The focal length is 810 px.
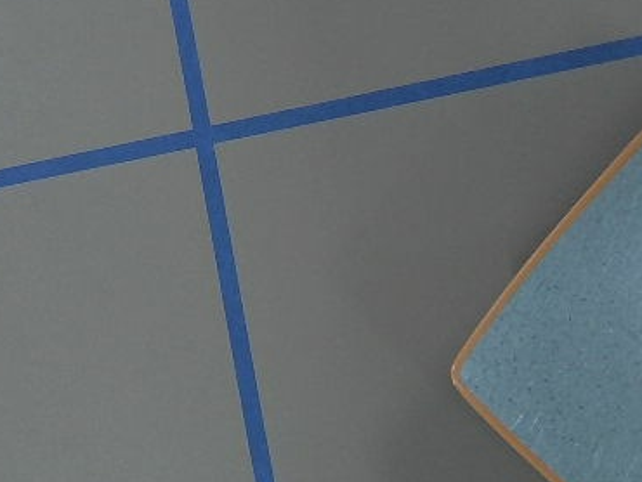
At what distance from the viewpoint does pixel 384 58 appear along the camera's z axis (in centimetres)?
42.9

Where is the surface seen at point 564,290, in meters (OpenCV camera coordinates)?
(0.108, 0.022, 0.360)

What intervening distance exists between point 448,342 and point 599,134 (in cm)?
13.3

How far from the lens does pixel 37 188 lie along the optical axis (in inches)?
17.45

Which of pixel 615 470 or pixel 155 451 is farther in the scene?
pixel 155 451

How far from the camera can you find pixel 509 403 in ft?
1.167

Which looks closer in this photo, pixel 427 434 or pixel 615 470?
pixel 615 470

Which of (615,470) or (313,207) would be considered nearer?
(615,470)

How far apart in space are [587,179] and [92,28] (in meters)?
0.279

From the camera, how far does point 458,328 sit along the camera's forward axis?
0.422 metres

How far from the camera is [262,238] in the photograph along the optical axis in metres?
0.432

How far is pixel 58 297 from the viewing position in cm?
44.1

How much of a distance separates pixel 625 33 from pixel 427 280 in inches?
6.48

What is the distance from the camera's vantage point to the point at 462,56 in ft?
1.396

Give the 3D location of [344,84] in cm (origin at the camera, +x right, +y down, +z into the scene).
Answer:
(1.3, -8.4, 43.0)

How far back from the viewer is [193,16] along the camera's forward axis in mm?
439

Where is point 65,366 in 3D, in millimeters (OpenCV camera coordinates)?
(-139, 68, 439)

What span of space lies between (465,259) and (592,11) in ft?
0.479

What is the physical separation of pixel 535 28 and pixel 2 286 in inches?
12.61

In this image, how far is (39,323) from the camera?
44.1cm

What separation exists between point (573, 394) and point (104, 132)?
27.6 centimetres
